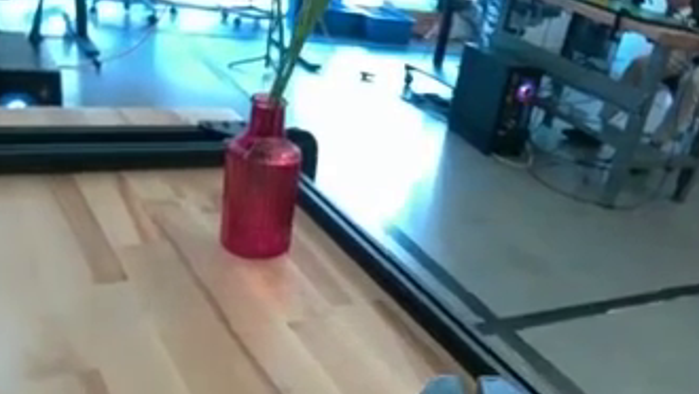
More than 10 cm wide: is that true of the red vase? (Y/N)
N.
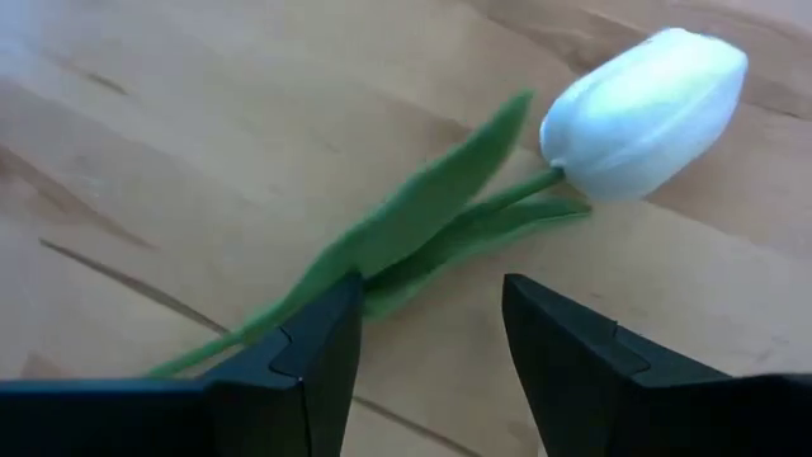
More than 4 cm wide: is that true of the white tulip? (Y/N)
N.
